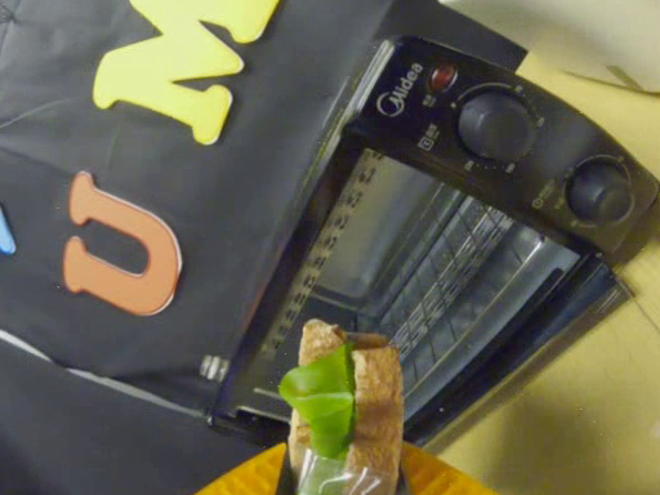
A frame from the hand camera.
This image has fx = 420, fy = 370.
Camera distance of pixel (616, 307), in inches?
7.9 in

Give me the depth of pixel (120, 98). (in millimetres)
641 mm

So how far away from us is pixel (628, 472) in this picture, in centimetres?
13.1 cm

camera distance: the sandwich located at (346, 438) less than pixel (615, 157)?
yes

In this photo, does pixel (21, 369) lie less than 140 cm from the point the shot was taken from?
yes

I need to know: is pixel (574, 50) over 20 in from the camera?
no

